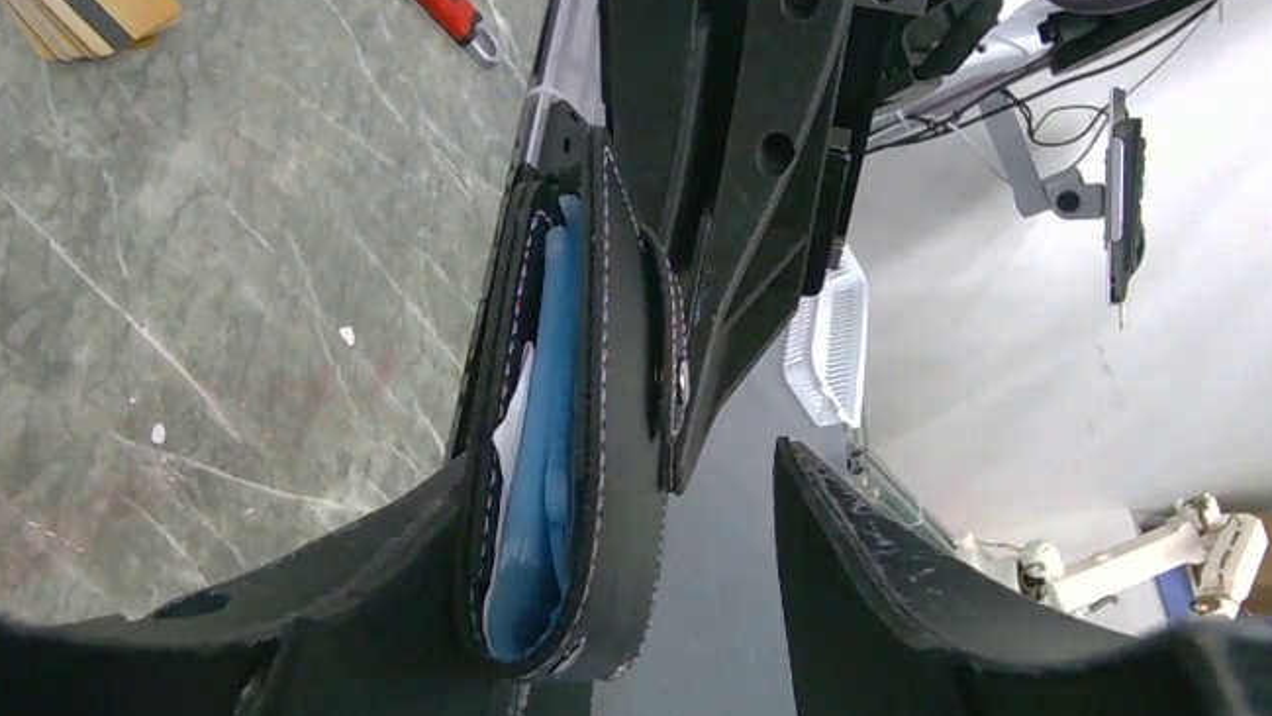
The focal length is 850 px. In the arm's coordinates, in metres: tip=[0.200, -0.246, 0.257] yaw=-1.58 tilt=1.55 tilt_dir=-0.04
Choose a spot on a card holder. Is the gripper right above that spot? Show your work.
Card holder: pixel (565, 416)
Going straight down, the gripper lands at: (45, 681)
Error right in the image ≈ -0.034 m (measured in the arm's xy plane; from this camera angle, the point appears right of the landing spot)
Error up in the image ≈ -0.015 m (measured in the arm's xy plane; from this camera angle, the point appears above the landing spot)
Image right, in the arm's axes = (cos(yaw), sin(yaw)) = (cos(-1.58), sin(-1.58)) = (-0.009, -1.000)
Image up, in the arm's axes = (-sin(yaw), cos(yaw)) = (1.000, -0.009)
Move = error right · image right + error up · image up = -0.034 · (-0.009, -1.000) + (-0.015) · (1.000, -0.009) = (-0.015, 0.034) m
Target = tip + move = (0.200, -0.246) + (-0.015, 0.034) = (0.185, -0.212) m
Length of the move = √((-0.015)² + 0.034²) = 0.037 m
Lined up (within 0.02 m)? 0.037 ≥ 0.02, so no
